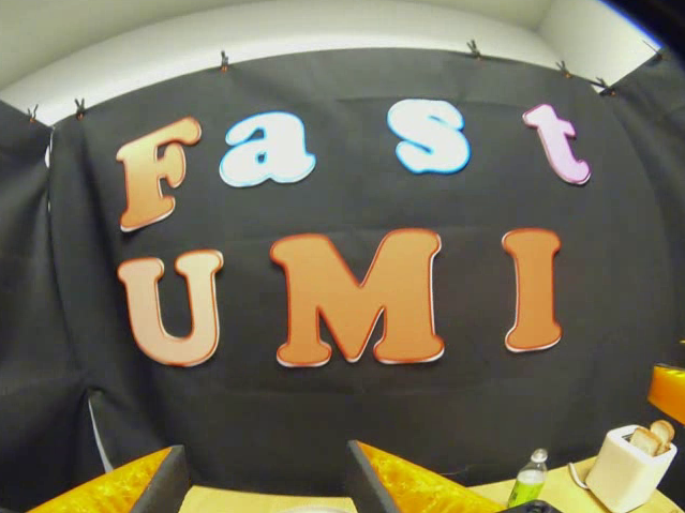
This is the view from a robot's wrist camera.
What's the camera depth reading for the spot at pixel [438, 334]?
0.686 m

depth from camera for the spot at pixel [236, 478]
0.676 m

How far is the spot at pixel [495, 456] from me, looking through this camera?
0.624 m

